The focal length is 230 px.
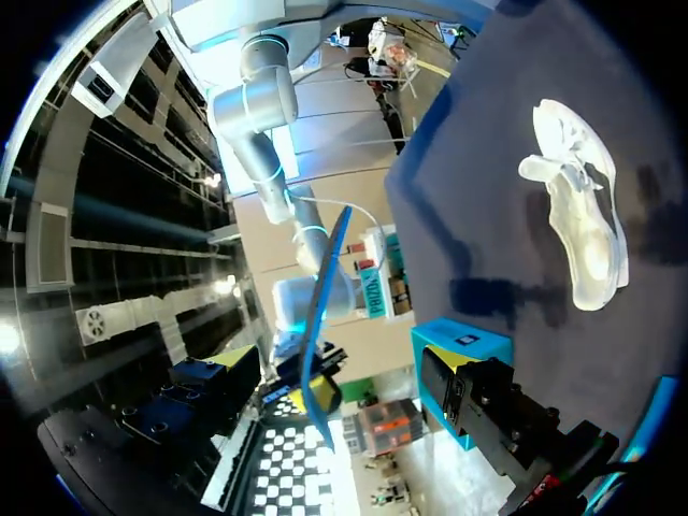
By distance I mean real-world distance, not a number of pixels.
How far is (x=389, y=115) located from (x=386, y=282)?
192.7 cm

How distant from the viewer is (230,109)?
1.044ft

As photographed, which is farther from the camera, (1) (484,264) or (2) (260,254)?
(2) (260,254)

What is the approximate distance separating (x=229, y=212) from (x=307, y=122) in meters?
5.536

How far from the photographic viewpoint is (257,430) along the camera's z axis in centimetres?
526.2

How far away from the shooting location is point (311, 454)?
4557mm

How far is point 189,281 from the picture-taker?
4.595 meters

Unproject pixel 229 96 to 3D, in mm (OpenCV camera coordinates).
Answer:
(-217, -323, 310)

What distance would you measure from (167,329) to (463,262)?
201.31 inches

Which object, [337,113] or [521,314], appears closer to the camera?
[521,314]

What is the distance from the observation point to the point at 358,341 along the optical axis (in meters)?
2.528

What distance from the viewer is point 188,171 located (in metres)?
4.678

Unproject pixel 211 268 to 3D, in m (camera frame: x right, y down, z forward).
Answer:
(-3.611, 0.130, 5.544)

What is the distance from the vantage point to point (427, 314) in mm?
896

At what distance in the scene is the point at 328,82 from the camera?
6.779 feet

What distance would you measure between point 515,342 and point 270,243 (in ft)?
7.101

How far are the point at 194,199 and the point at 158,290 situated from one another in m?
2.688

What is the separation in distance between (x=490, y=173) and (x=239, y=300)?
716.8cm

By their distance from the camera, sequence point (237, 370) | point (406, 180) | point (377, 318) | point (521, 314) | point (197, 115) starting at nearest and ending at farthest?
point (237, 370)
point (521, 314)
point (406, 180)
point (377, 318)
point (197, 115)

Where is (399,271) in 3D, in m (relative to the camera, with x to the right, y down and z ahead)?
(0.516, 0.072, 2.005)

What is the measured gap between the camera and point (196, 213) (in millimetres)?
4999

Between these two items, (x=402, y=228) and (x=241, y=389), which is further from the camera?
(x=402, y=228)

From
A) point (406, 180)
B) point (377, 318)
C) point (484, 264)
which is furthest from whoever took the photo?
point (377, 318)
